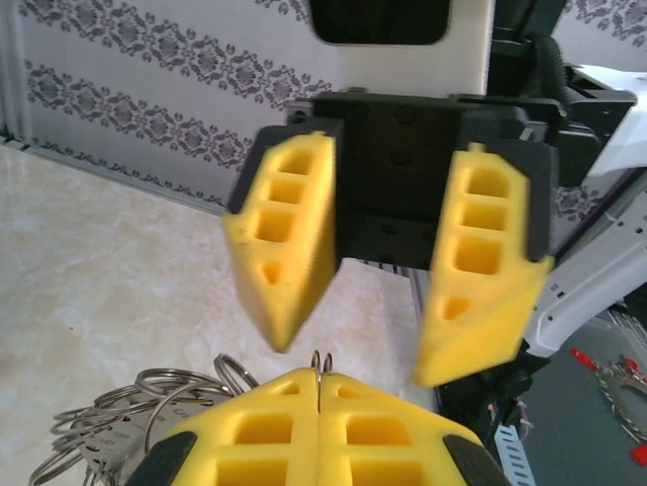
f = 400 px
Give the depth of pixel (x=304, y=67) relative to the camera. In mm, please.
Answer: 597 millimetres or so.
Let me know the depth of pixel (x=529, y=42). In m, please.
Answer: About 0.190 metres.
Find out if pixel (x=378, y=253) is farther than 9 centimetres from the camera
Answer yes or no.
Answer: yes
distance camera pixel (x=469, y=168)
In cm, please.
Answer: I'd estimate 10.8 centimetres.
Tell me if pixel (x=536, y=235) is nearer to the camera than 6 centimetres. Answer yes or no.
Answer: no
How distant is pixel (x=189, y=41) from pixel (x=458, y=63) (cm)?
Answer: About 56.5 centimetres.
